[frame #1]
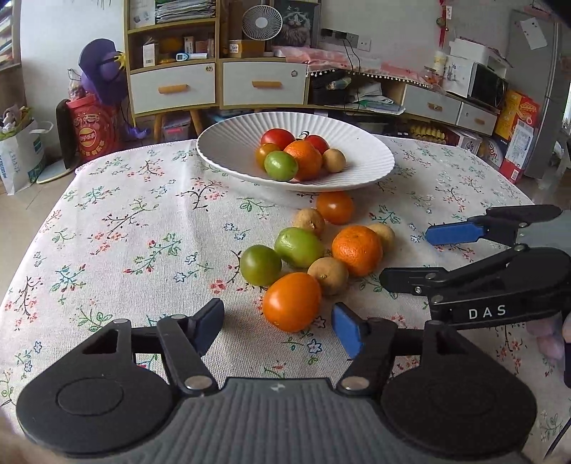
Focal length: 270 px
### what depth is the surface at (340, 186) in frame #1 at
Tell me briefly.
Maybe 18.4 centimetres.

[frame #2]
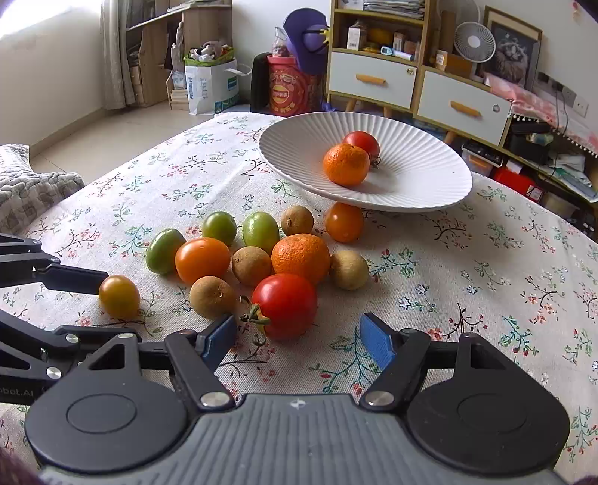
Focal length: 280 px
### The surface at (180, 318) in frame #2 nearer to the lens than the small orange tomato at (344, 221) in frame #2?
Yes.

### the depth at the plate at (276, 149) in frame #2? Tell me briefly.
Depth: 23.7 centimetres.

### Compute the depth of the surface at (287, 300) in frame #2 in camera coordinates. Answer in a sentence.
The camera is 13.1 centimetres from the surface at (287, 300) in frame #2.

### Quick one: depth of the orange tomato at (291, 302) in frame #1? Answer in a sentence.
It's 13.5 centimetres away.

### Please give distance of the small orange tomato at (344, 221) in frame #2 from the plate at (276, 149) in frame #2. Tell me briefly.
Somewhere around 9.9 centimetres.

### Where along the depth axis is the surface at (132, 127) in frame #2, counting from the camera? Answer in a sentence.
The depth is 131.7 centimetres.

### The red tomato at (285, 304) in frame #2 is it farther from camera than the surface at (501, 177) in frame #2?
No.

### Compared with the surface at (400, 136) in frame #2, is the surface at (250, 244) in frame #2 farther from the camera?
No.

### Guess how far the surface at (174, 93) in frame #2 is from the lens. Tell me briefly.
About 138.0 centimetres.

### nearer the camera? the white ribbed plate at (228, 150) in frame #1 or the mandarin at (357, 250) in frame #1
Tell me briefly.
the mandarin

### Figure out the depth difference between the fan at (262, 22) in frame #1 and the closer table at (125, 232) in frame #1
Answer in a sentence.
I'd say 62.3 centimetres.

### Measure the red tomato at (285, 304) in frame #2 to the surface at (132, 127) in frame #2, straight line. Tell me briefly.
Around 171.8 centimetres, point to point.

